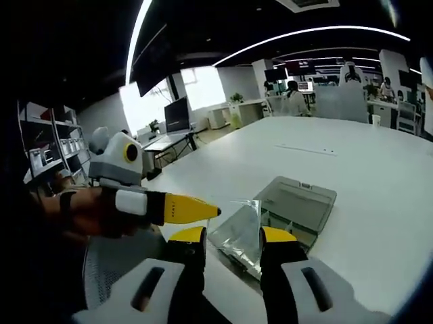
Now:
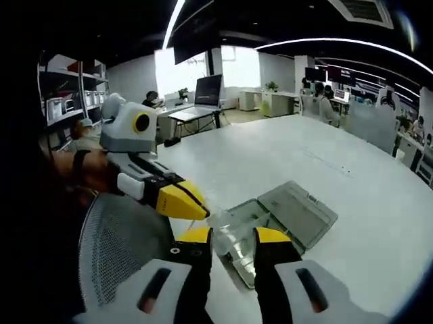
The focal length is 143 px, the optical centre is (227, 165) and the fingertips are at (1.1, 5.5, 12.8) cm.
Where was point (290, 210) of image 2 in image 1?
[287, 203]
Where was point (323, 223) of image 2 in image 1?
[324, 205]
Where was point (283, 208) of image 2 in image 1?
[280, 204]
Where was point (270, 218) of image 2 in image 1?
[270, 216]
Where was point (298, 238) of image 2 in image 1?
[304, 226]
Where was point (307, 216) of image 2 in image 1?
[305, 203]
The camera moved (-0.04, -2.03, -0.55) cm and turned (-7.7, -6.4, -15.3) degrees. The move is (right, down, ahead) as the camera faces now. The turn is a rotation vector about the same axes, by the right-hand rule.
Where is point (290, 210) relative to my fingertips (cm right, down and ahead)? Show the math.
In image 1: (287, 203)
Lens distortion: small
With the camera's turn undone = (287, 203) rotated by (7.7, 6.4, 15.3) degrees = (294, 201)
Disparity in y = 201 − 210 = -9 px, too small to triangulate
Depth by eye ≈ 28.3 cm
Right of the camera ≈ 13.9 cm
Down from the camera ≈ 10.0 cm
Offset = (right, down, depth) − fingertips = (13.9, 10.0, 28.3) − (1.1, 5.5, 12.8) = (12.8, 4.5, 15.5) cm
Would closing now pinch that exact spot? no
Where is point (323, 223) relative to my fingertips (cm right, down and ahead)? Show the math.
In image 1: (324, 205)
Lens distortion: too large to triangulate
Depth by eye ≈ 23.3 cm
Right of the camera ≈ 20.0 cm
Down from the camera ≈ 12.4 cm
Offset = (right, down, depth) − fingertips = (20.0, 12.4, 23.3) − (1.1, 5.5, 12.8) = (18.9, 6.9, 10.5) cm
Would closing now pinch that exact spot? no
